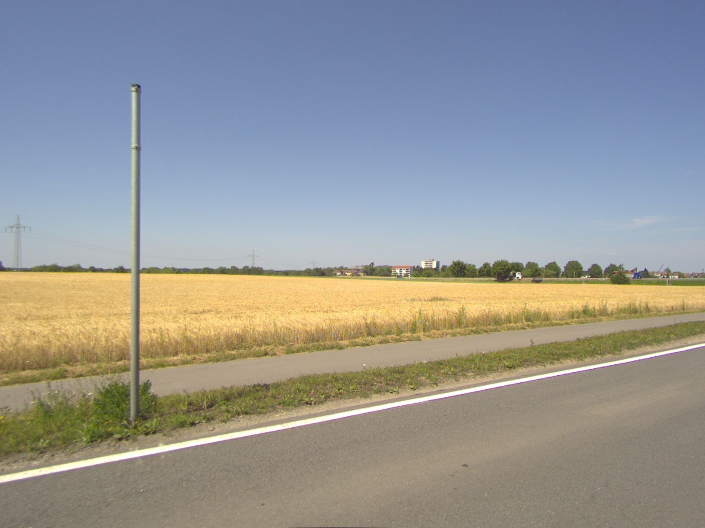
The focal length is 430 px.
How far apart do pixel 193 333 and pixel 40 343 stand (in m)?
3.29

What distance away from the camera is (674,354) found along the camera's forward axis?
25.5 ft

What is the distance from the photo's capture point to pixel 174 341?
1115cm

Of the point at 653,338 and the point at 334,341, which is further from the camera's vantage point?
the point at 334,341

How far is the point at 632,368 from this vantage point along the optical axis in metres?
6.58

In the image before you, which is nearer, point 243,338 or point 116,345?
point 116,345

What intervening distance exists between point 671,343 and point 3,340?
13.8 metres

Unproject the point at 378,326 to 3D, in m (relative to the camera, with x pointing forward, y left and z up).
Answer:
(14.90, -0.88, -2.06)

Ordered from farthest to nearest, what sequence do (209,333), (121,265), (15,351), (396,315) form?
(396,315)
(209,333)
(15,351)
(121,265)

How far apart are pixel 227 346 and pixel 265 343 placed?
102cm

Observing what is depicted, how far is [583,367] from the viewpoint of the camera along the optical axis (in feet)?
21.4

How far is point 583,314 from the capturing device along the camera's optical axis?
2084cm

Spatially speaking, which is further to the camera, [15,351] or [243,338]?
[243,338]

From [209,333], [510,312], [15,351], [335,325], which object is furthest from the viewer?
[510,312]

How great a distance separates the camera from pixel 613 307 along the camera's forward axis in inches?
958

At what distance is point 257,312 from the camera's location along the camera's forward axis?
47.3ft

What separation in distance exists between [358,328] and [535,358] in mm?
7700

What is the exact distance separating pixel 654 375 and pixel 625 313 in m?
19.1

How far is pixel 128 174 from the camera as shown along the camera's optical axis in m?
4.03

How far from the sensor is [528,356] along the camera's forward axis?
737cm

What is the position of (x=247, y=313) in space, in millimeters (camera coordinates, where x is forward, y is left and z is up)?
(14093, 3428, -1554)

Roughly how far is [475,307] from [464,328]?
8.11 feet

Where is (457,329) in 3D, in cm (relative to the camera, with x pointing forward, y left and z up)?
(1525, -366, -222)
